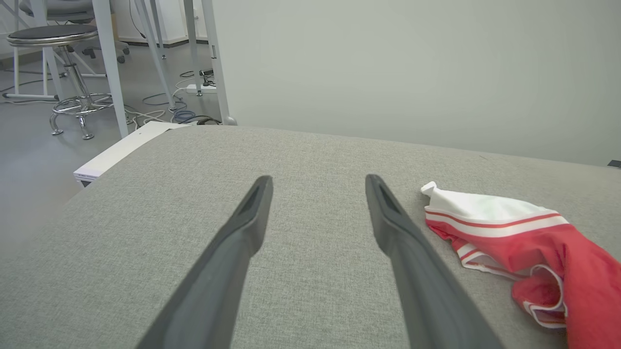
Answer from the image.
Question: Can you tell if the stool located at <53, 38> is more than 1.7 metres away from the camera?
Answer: no

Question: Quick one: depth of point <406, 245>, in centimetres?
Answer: 7.0 centimetres

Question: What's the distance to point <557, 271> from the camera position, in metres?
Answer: 0.186 metres

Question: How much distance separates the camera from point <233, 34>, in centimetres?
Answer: 60.9 centimetres

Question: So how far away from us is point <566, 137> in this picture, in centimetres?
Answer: 59.5 centimetres

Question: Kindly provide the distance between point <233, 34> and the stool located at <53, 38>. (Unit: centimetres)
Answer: 78.4 centimetres

